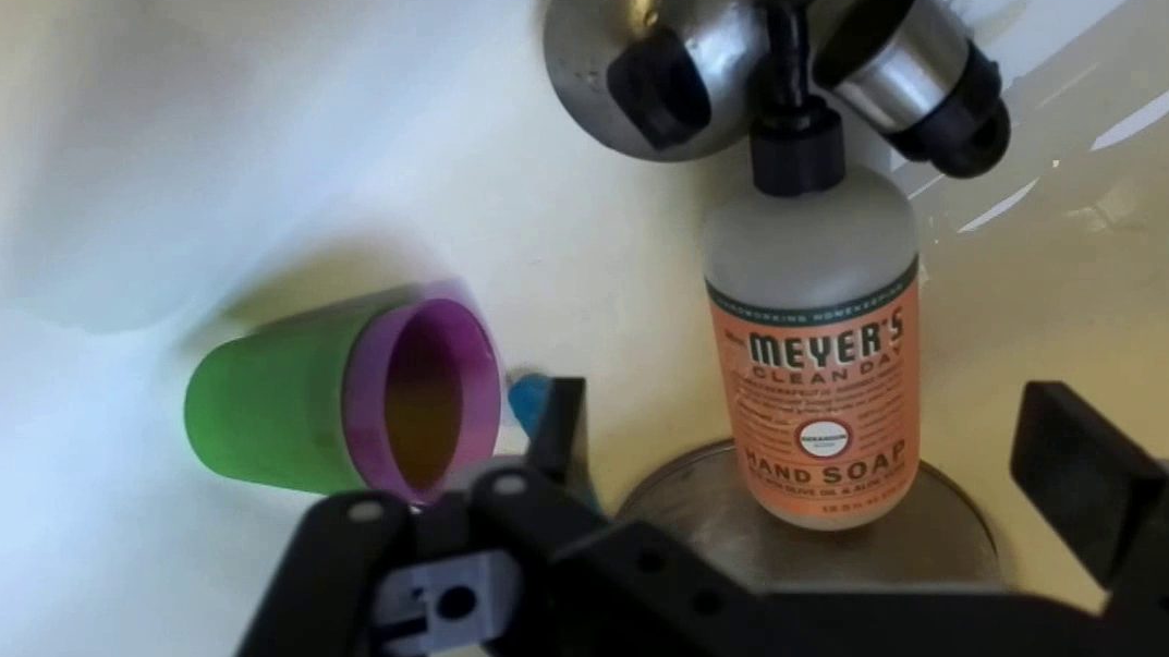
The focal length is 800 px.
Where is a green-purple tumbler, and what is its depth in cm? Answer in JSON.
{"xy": [283, 410], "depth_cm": 27.7}
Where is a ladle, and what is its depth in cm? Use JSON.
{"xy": [594, 22], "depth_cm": 21.6}
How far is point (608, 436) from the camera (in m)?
0.347
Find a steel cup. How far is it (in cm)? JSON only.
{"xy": [894, 62], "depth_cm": 20.2}
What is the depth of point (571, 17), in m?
0.219
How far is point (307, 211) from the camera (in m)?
0.293
